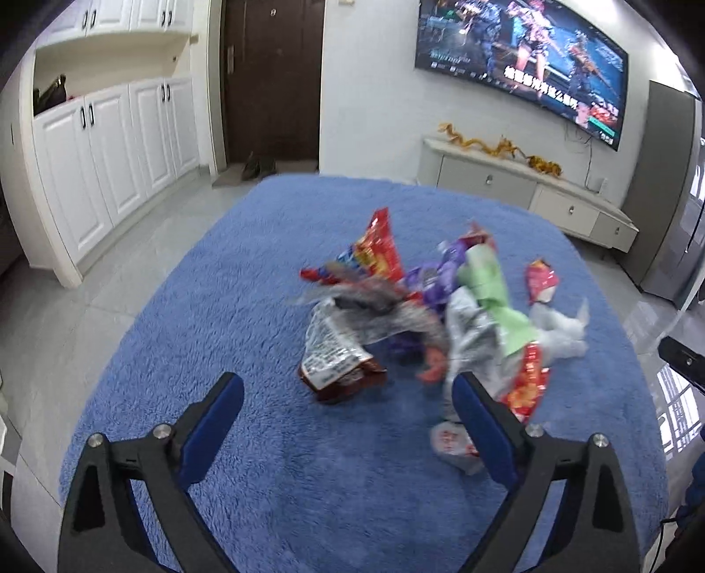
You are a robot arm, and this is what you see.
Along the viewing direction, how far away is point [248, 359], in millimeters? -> 194
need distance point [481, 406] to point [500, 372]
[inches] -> 3.2
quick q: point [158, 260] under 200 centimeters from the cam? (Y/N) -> Y
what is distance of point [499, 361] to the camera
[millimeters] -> 141
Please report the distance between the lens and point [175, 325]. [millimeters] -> 211
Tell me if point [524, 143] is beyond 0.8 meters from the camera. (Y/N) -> Y
